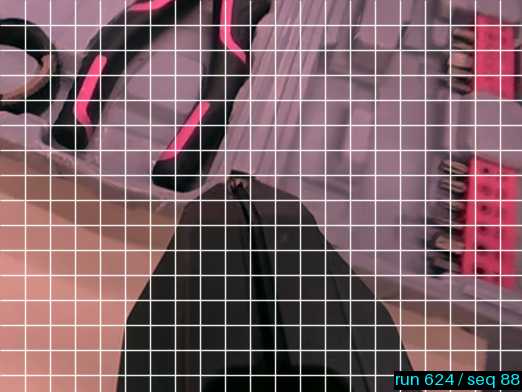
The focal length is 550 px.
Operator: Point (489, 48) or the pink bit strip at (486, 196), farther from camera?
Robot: It's point (489, 48).
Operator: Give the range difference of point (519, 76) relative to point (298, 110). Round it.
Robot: Looks like 4 cm.
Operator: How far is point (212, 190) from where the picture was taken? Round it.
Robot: Estimated at 9 cm.
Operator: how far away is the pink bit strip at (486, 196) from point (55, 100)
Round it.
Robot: ~15 cm
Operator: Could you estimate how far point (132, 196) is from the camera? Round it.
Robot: 16 cm or so.
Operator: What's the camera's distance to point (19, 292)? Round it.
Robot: Roughly 17 cm.
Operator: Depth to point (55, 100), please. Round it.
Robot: Roughly 19 cm from the viewpoint.
